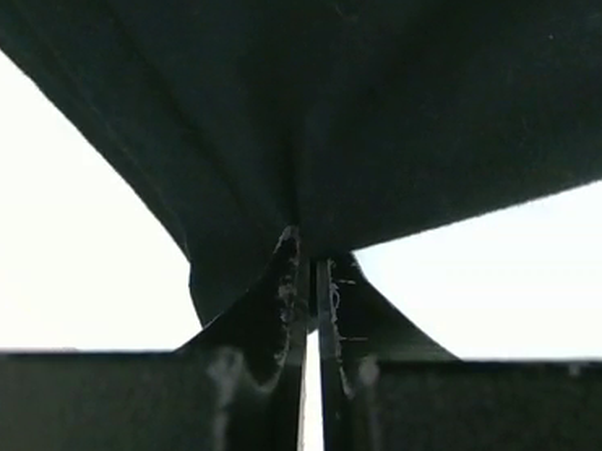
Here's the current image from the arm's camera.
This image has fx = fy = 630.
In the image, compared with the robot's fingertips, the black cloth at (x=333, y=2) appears higher.
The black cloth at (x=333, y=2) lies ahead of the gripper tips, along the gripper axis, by 0.034 metres.
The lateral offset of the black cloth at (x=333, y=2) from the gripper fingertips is 0.004 metres to the right.
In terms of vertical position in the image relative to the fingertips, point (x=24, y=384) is further down.
